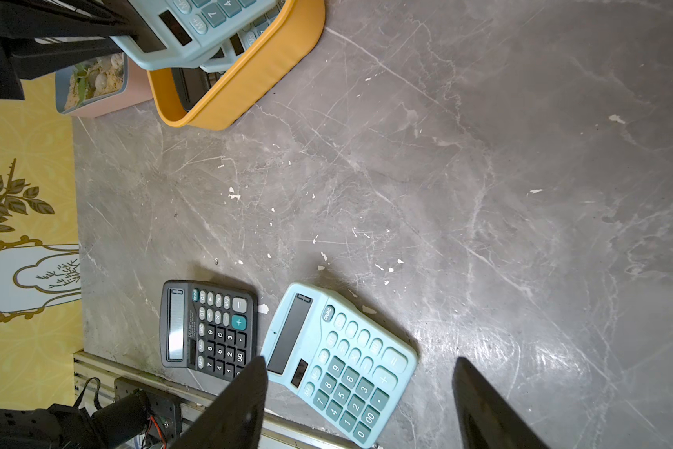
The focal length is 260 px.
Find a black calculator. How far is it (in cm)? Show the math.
Position in the image: (207, 314)
Edges: (203, 372), (213, 283)
Apparent span = √((213 - 203)² + (372 - 283)²) = 90 px
Real span ≈ 12.1 cm
Depth = focal length × real span / apparent span = 260 × 12.1 / 90 = 35.0 cm
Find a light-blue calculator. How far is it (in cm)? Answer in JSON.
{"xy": [333, 356], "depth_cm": 28.1}
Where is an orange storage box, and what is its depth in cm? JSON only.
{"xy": [286, 42], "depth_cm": 27.6}
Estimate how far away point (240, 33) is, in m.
0.29
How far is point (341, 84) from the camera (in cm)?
29.9
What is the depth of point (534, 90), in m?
0.22
